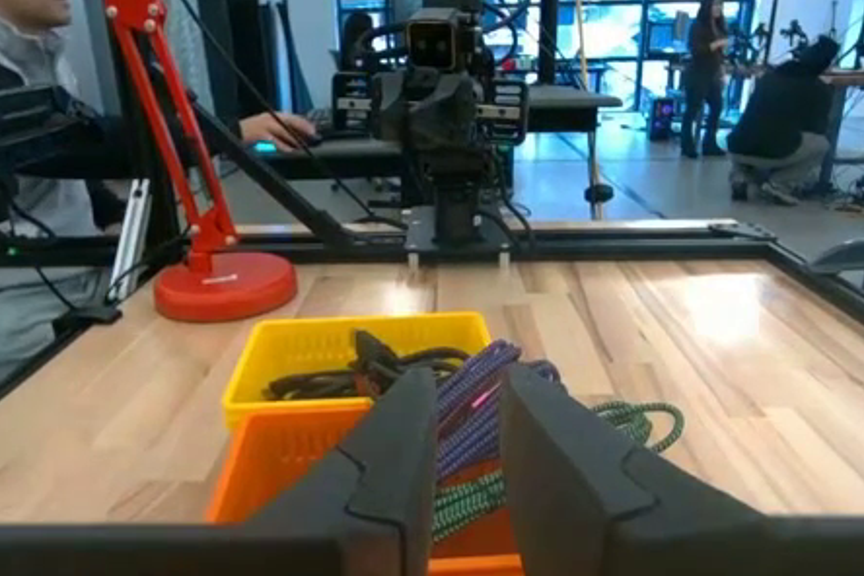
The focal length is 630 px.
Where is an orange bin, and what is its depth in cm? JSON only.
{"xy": [285, 438], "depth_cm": 32.2}
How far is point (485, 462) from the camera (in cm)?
28.2
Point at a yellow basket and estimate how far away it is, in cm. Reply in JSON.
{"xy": [292, 347], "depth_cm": 42.8}
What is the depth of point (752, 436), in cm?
41.2
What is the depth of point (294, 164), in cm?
121.1
